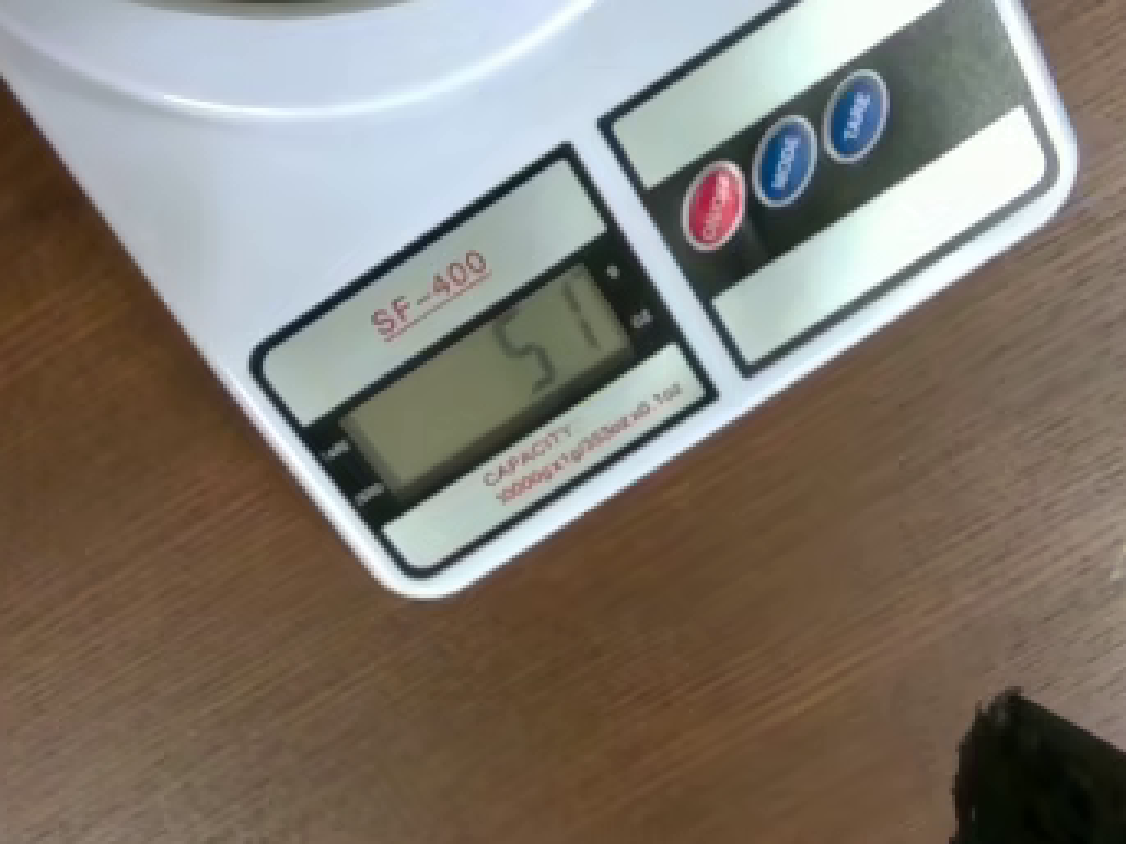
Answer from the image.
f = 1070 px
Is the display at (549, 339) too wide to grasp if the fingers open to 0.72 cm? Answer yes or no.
yes
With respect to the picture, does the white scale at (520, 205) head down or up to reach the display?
down
